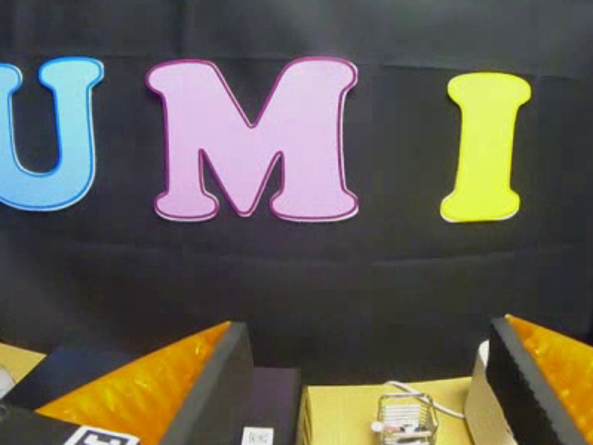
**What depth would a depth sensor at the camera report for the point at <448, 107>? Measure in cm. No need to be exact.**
77 cm

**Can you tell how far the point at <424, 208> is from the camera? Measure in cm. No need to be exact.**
82 cm

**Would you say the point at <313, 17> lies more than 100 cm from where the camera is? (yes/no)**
no

